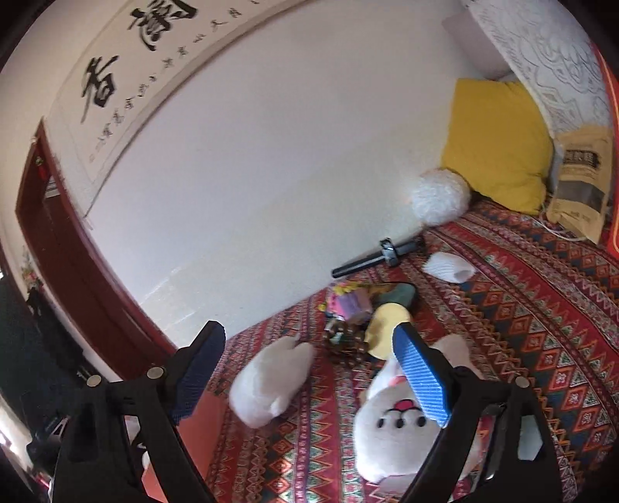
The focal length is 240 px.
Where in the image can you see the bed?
(522,310)

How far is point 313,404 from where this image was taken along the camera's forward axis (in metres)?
0.34

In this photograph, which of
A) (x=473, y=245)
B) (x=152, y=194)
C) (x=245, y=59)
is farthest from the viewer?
(x=152, y=194)

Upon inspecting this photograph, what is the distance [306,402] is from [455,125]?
2.455ft

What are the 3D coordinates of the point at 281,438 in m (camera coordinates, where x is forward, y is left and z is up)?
(0.300, 0.038, -0.293)

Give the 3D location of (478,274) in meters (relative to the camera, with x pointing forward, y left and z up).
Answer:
(0.339, -0.307, -0.033)

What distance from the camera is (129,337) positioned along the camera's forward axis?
129.2 centimetres

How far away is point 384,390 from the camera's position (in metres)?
0.21

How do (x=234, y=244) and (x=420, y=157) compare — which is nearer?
(x=420, y=157)

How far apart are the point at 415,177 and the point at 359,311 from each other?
0.44 metres

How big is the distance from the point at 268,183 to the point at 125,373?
5.279ft

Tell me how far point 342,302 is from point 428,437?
0.904 feet

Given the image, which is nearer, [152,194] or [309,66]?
[309,66]

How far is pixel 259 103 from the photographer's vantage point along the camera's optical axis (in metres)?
0.54

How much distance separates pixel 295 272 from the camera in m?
0.73

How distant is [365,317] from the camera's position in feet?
1.27

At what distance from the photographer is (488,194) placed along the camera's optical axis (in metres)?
0.46

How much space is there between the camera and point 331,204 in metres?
0.65

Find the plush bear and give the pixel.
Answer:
(402, 422)
